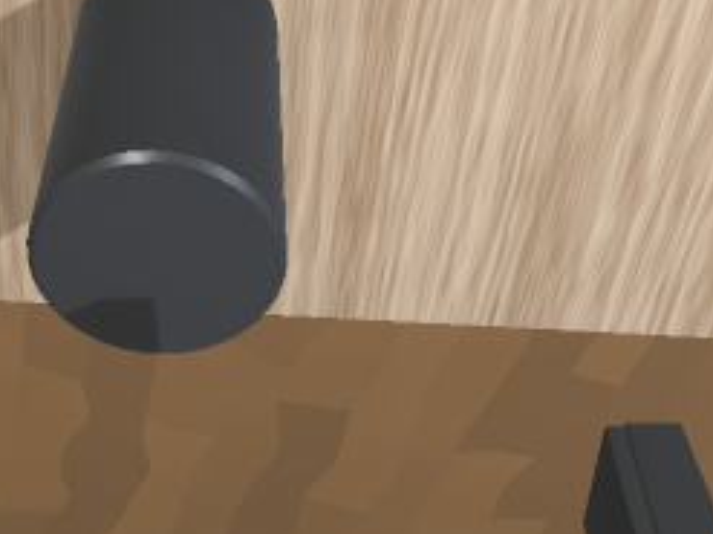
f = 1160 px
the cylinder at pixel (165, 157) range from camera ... 18.5 centimeters.
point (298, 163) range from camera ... 28.6 centimeters.
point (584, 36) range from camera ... 27.0 centimeters.
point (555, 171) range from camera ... 29.4 centimeters.
